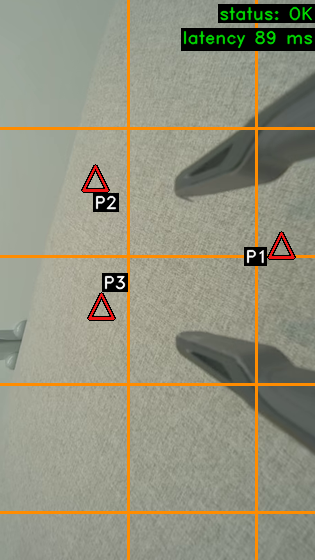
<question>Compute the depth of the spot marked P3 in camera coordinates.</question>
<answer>Around 22.0 centimeters</answer>
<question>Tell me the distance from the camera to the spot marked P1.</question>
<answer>Around 13.4 centimeters</answer>
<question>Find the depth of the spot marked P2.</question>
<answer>Around 24.4 centimeters</answer>
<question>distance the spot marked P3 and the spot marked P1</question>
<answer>Around 12.4 centimeters</answer>
